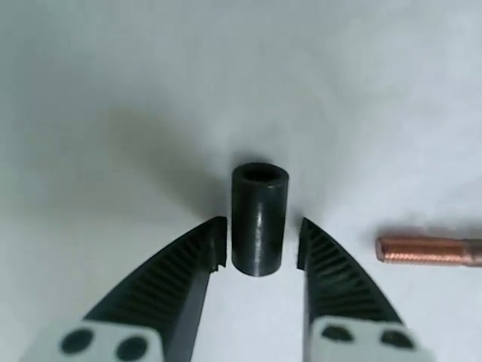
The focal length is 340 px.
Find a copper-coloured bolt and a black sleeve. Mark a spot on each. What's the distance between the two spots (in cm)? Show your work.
Copper-coloured bolt: at (425, 250), depth ≈ 12.1 cm
Black sleeve: at (260, 212), depth ≈ 11.0 cm
Difference across the image ≈ 6.0 cm
Depth difference = 12.1 − 11.0 = 1.1 cm
Straight-line distance = √(difference across the image² + depth difference²) = √(6.0² + 1.1²) = 6.1 cm
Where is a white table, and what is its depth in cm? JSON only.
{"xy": [113, 91], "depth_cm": 10.5}
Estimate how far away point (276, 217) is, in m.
0.113
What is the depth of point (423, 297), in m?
0.138
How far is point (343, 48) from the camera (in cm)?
9.8
